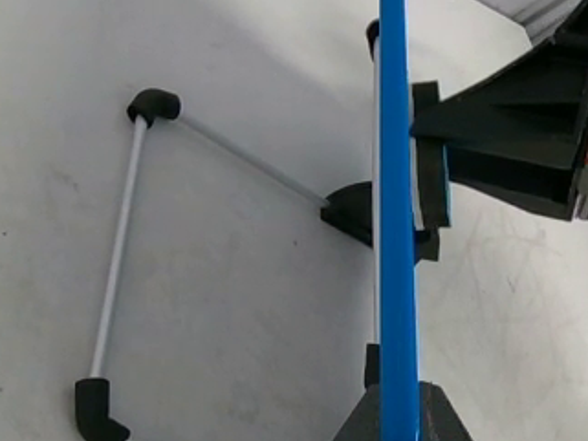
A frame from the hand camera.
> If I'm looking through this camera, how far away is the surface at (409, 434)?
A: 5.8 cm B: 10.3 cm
B: 10.3 cm
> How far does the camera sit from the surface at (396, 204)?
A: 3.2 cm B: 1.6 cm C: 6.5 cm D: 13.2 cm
D: 13.2 cm
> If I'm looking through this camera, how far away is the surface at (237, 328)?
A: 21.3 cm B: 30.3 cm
B: 30.3 cm
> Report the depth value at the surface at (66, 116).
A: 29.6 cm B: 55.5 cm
A: 29.6 cm
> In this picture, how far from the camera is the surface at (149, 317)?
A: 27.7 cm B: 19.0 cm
A: 27.7 cm
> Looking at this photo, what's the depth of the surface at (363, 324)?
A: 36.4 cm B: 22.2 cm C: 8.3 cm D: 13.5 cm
A: 36.4 cm
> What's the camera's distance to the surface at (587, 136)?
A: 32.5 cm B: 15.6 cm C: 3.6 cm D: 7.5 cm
A: 32.5 cm
